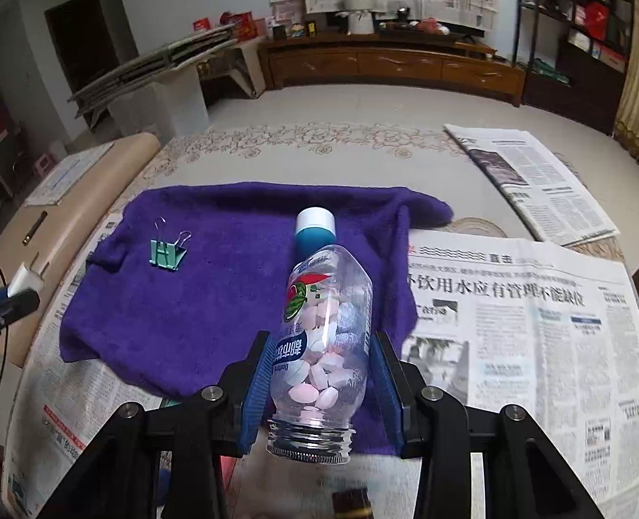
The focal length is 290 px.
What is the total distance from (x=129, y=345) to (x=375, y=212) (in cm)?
27.0

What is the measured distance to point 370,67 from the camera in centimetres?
156.9

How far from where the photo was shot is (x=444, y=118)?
1.32 m

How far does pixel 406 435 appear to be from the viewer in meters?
0.06

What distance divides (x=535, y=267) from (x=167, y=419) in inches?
11.91

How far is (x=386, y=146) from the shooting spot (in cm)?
38.2

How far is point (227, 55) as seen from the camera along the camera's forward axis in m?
1.57

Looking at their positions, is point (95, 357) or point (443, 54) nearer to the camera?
point (95, 357)

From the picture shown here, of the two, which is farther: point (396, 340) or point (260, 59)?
point (260, 59)

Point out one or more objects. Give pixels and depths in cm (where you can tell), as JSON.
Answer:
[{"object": "green binder clip", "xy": [167, 252], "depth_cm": 27.1}, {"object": "clear plastic bottle", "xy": [323, 344]}]

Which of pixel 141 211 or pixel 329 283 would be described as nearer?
pixel 329 283

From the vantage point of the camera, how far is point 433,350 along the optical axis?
7.84 inches

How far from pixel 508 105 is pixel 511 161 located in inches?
69.78

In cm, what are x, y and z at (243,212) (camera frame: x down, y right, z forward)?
(-5.3, -8.4, 30.9)

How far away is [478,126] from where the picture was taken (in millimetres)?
1254

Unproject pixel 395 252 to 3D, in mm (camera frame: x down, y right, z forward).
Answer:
(-6, 60, 219)

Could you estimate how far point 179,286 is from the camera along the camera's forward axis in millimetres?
259

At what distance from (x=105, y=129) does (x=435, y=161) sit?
3270 millimetres
